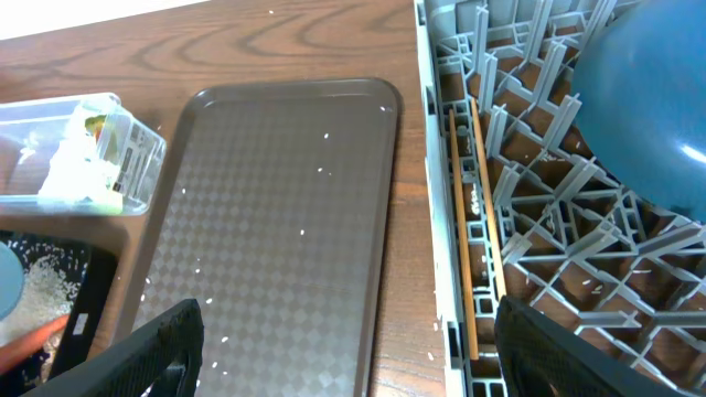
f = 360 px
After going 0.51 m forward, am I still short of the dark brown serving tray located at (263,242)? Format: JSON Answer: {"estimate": false}
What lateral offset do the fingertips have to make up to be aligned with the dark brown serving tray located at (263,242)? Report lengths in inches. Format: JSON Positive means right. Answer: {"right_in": -3.9}
